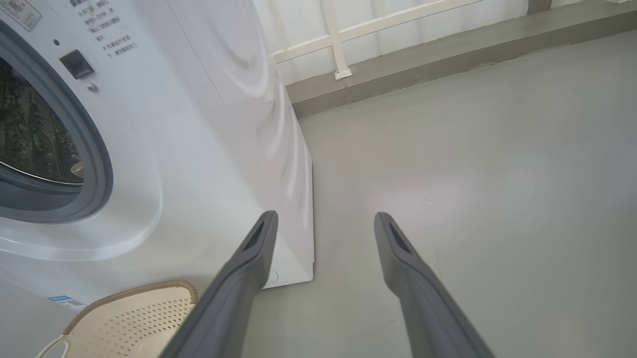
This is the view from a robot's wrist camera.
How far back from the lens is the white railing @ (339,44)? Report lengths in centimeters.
87.3 centimeters.
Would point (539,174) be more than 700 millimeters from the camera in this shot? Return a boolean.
False
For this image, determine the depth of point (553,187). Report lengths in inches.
17.3 inches.
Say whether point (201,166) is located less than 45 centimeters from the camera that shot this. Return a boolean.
True
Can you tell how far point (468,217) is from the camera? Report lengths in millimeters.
454 millimeters.
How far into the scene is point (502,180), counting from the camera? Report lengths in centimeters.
48.9 centimeters.
